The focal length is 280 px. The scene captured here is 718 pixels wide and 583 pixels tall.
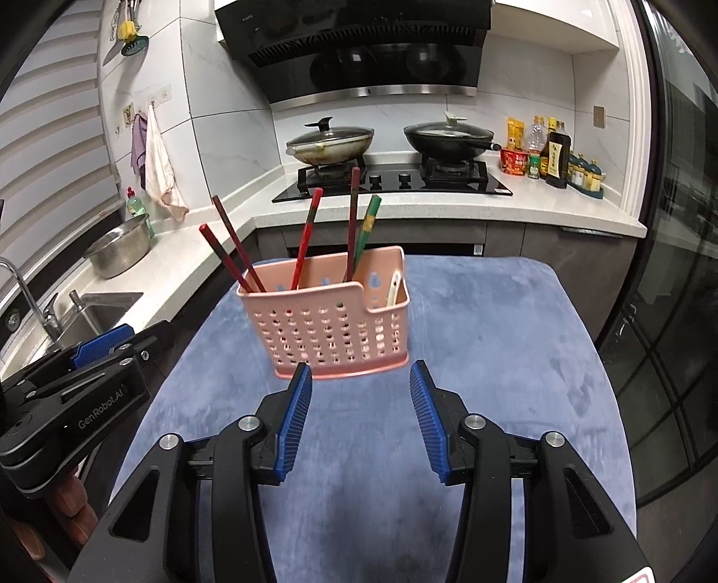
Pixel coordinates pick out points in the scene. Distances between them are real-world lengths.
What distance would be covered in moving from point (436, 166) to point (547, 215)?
42.8 centimetres

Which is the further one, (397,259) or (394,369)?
(394,369)

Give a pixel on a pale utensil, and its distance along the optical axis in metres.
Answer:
(393,287), 0.343 metres

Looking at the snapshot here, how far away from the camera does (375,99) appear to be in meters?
0.972

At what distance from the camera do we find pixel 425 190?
0.764 m

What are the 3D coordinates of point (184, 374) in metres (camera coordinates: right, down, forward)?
(-0.293, 0.121, 0.384)

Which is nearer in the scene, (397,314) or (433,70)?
(397,314)

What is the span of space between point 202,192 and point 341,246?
1.621 feet

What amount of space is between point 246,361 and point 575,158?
1.383m

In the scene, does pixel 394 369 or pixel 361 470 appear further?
pixel 394 369

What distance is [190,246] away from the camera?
25.77 inches

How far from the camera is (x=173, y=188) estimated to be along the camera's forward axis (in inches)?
27.46

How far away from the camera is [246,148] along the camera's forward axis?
0.904 m

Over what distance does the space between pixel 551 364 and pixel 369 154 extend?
112.5 centimetres

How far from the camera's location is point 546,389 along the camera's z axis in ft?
0.971

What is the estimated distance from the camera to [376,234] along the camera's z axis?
76.5 cm

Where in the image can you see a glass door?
[673, 314]

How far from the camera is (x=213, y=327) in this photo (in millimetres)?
468

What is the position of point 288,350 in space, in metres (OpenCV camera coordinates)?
(-0.089, 0.060, 0.333)
